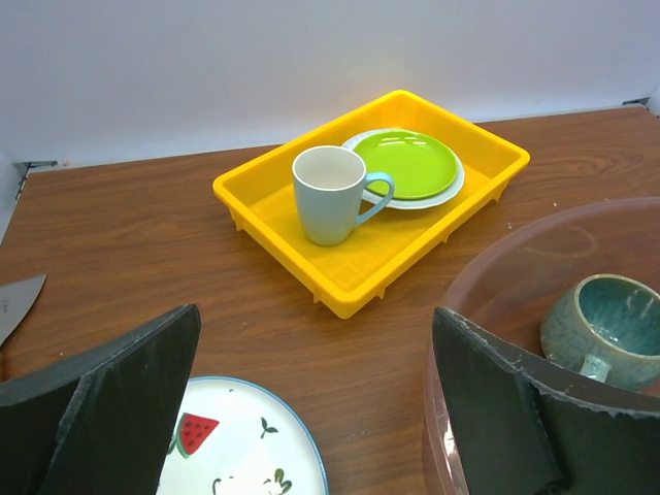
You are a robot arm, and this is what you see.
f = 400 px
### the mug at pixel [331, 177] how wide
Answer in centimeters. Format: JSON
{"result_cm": 9.8}

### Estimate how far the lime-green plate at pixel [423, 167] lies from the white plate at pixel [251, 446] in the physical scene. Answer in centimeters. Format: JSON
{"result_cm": 41.6}

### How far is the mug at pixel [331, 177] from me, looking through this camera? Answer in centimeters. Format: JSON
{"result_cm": 48.5}

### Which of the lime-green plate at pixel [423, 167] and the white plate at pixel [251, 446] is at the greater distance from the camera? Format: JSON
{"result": "lime-green plate"}

